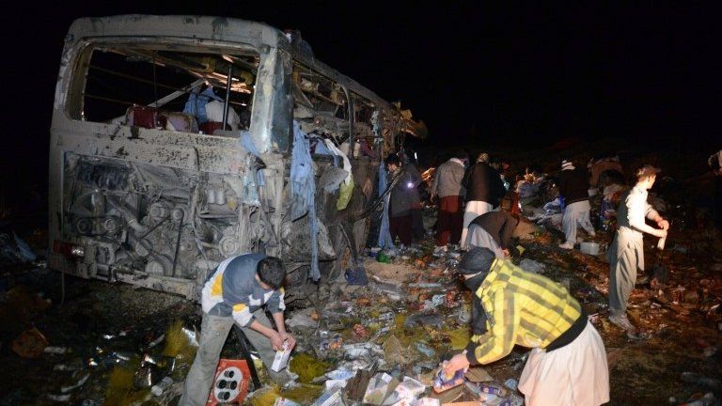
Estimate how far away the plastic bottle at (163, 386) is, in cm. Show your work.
Opposite edges: (152, 393), (172, 379)
Actual size ≈ 20.6 cm
Size in pixels = √((172 - 152)² + (393 - 379)²) = 24 px
Focal length ≈ 400 px
Depth = focal length · actual size / size in pixels = 400 · 20.6 / 24 = 343.3 cm
